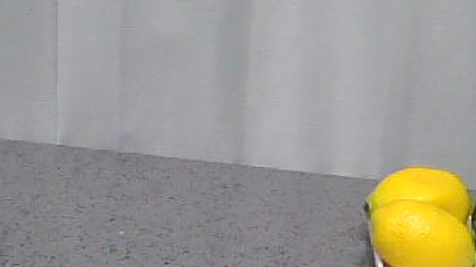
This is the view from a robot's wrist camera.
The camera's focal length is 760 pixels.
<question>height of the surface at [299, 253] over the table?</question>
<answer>0 cm</answer>
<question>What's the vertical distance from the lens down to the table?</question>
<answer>27 cm</answer>
